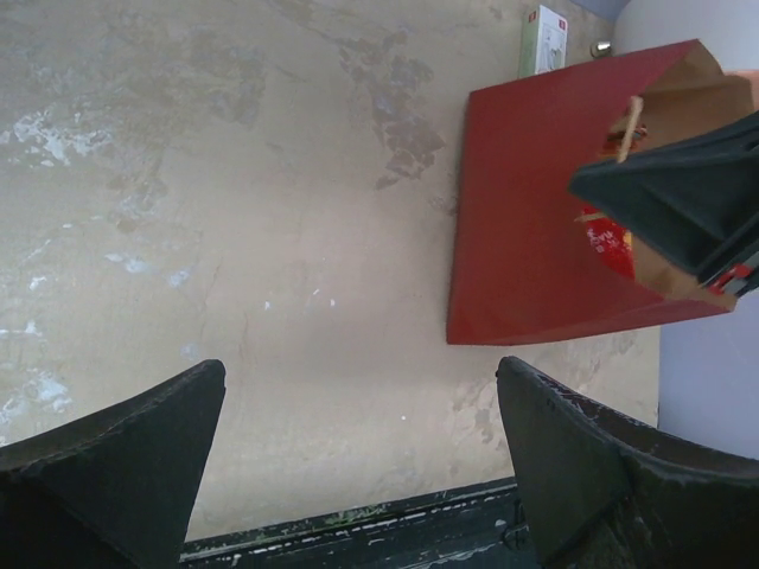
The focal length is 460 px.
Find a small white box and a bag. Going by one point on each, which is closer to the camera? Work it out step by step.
Small white box: at (542, 38), depth ≈ 61.2 cm
Bag: at (534, 213), depth ≈ 47.4 cm
Comparison: 47.4 < 61.2
Closer: bag
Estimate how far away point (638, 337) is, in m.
0.775
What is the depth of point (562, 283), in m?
0.441
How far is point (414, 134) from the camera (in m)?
0.553
